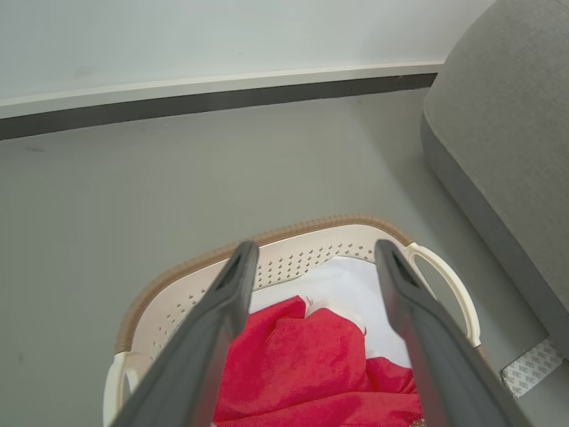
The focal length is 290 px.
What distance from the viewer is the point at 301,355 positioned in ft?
0.861

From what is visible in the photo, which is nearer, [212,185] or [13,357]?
[13,357]

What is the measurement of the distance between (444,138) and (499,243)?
18.7cm

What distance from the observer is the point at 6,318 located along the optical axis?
14.42 inches

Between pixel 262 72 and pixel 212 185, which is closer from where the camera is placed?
pixel 212 185

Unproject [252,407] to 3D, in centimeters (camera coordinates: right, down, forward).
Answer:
(-2.9, 17.4, 25.1)

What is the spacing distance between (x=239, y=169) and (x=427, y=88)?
54.9cm

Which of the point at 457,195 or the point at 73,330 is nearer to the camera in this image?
the point at 73,330

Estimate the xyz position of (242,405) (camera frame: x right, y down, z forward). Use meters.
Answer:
(-0.039, 0.174, 0.255)

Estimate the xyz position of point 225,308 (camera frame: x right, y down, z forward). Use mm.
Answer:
(-16, 26, 80)

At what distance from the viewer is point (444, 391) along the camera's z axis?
5.3 cm

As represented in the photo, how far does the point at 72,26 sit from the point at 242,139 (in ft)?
0.939

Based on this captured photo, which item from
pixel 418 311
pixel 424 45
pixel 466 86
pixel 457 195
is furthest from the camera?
pixel 424 45

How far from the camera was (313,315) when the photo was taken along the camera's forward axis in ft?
0.937

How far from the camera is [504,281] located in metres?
0.450

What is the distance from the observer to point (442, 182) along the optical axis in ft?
1.672

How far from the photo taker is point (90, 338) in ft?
1.193

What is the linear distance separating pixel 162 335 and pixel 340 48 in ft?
1.903

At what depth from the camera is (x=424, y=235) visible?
486mm

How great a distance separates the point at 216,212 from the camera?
47.6 cm

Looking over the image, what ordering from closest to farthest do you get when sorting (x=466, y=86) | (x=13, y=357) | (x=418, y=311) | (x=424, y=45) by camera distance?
(x=418, y=311), (x=13, y=357), (x=466, y=86), (x=424, y=45)

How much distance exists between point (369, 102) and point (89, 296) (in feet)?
2.136

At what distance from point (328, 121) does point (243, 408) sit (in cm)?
53.9
